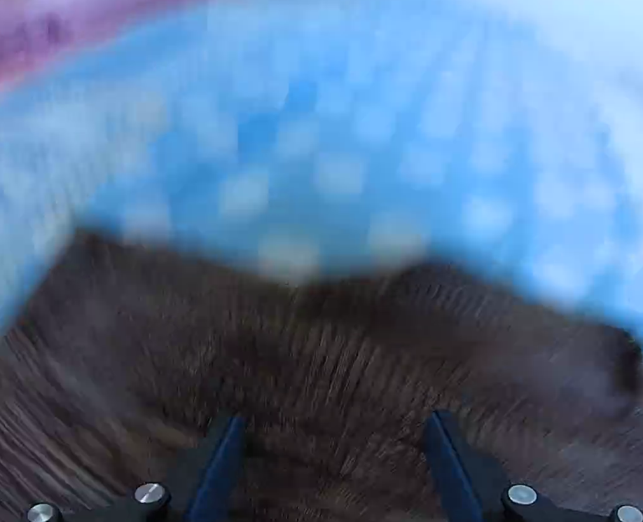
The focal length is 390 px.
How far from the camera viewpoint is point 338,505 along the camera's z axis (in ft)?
0.312

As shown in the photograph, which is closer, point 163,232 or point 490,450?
point 490,450

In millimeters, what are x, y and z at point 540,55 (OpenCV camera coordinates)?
(386, -391, 559)

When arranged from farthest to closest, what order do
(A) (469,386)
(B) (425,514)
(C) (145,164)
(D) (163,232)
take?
1. (C) (145,164)
2. (D) (163,232)
3. (A) (469,386)
4. (B) (425,514)

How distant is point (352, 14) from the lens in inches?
23.19

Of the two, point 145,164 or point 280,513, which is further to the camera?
point 145,164

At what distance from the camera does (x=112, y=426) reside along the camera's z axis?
10.9 centimetres

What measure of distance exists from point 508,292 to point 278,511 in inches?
4.82

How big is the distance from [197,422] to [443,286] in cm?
10.3

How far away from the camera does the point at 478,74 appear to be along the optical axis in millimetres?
383

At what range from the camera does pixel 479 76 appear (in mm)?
375

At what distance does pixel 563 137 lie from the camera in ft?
0.933

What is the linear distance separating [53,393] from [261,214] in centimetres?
12.7

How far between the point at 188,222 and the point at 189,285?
0.049 meters

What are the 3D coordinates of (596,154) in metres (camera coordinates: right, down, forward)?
(0.236, -0.102, 0.270)

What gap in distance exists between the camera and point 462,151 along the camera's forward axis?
249 mm

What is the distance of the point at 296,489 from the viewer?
0.323 ft

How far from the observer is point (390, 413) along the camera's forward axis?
0.381 ft

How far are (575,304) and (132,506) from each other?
186 mm

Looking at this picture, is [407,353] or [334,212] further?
[334,212]

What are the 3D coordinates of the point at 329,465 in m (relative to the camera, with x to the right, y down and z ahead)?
(0.002, 0.060, 0.104)

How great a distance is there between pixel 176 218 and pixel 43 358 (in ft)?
0.317

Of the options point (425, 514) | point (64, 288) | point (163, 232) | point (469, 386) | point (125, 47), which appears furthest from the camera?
point (125, 47)
